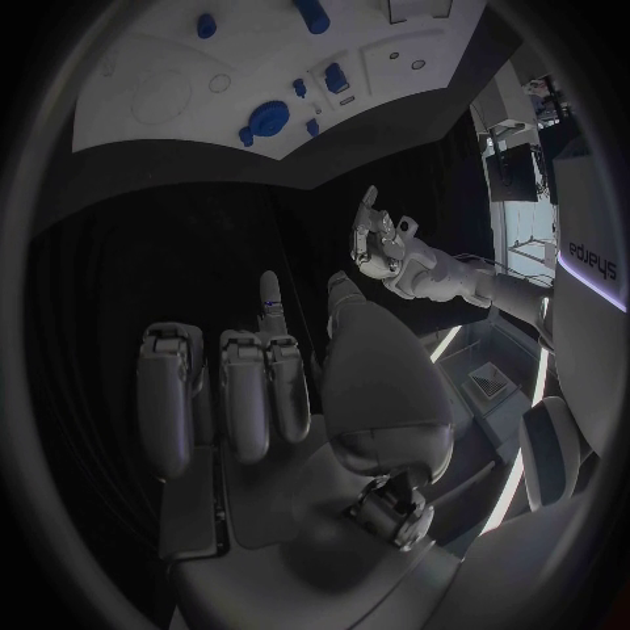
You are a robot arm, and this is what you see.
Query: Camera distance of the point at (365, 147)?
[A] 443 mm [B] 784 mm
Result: A
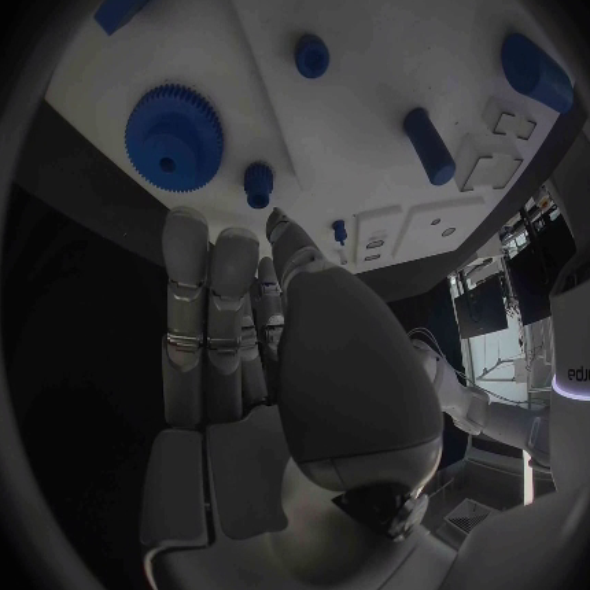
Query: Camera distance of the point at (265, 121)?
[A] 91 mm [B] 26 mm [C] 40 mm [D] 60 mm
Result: A
